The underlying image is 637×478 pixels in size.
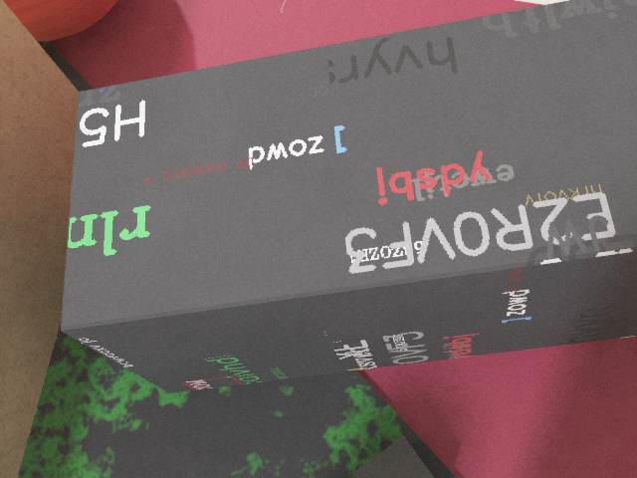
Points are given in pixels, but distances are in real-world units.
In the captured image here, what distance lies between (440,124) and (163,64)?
0.531 feet

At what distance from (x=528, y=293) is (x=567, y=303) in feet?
0.053

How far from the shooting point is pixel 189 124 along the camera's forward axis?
197mm

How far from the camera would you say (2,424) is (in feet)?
0.771

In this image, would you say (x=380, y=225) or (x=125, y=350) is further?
(x=125, y=350)

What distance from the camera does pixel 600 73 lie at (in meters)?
0.179

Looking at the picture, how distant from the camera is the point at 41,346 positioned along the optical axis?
253 millimetres

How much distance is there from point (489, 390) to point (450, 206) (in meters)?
0.081

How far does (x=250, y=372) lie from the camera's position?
0.229 metres

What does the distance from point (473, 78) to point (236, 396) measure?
12.5cm

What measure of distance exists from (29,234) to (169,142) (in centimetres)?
7.8

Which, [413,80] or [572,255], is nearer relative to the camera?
[572,255]

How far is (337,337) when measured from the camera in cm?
20.2

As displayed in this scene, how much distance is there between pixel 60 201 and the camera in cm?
26.0

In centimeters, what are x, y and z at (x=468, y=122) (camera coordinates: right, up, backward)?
(3.7, 2.8, -18.1)

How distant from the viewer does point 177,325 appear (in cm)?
18.3

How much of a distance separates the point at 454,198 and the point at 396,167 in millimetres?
16

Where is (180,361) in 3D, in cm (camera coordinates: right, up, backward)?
(-4.0, -3.5, -21.2)

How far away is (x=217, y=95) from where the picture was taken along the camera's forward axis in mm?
199

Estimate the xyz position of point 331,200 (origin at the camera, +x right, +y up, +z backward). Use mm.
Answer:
(3, 9, -179)
